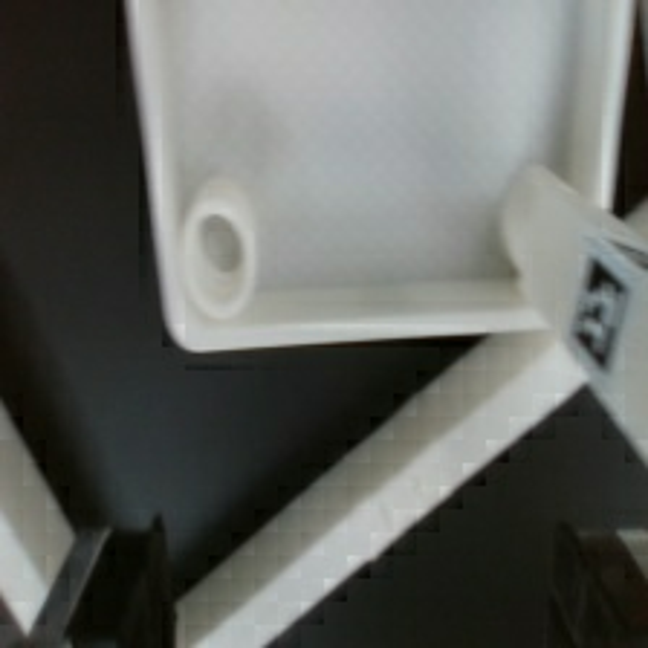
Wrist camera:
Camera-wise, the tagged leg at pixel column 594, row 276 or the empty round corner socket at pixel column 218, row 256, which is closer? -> tagged leg
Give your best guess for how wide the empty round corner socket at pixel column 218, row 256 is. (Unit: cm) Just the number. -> 3.2
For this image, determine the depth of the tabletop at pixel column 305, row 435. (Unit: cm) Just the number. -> 26.9
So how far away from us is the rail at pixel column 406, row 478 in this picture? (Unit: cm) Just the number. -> 24.7
